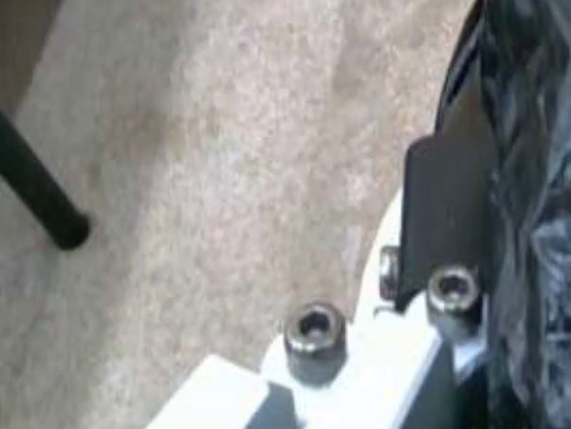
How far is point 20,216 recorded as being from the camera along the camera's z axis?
640 millimetres

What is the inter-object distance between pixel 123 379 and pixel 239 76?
214 mm

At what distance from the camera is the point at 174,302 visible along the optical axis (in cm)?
55.4

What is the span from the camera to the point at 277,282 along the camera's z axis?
0.531 m

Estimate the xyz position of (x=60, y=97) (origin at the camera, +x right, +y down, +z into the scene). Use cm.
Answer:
(-20.0, -8.2, 69.3)

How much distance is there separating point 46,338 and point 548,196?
539 mm

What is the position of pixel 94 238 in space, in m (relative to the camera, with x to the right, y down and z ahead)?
(-0.147, 0.012, 0.605)

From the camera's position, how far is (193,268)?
1.842ft

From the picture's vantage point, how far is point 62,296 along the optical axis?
0.590 metres

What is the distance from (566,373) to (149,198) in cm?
54.3

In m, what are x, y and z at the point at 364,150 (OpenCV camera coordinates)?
(0.063, -0.038, 0.556)

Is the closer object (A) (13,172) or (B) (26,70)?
(A) (13,172)

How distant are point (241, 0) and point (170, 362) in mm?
274

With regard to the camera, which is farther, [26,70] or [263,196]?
[26,70]

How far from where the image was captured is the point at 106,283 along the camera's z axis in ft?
1.908

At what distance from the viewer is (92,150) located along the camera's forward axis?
2.129 ft

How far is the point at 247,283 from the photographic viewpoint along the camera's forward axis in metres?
0.539

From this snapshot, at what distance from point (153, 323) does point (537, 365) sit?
485 mm

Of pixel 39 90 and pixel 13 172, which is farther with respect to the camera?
pixel 39 90

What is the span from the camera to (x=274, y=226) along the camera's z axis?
554mm

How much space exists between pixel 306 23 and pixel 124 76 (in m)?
0.171
